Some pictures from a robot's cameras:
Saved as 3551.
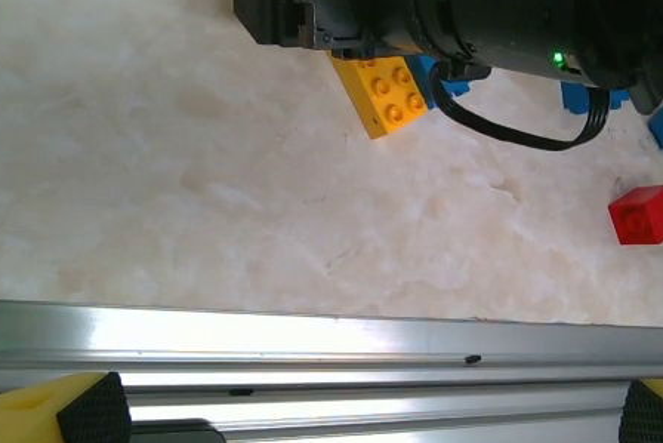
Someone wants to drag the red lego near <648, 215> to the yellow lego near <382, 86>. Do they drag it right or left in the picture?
left
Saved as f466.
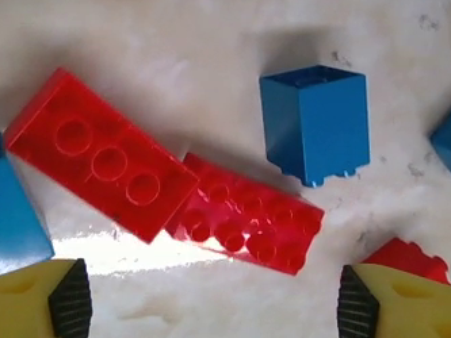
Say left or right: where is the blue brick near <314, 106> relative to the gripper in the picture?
right
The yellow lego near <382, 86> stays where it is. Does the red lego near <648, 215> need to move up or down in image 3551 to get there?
up
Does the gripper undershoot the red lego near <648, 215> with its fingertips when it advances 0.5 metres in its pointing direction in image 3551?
No
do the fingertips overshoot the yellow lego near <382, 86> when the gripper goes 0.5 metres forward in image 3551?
Yes
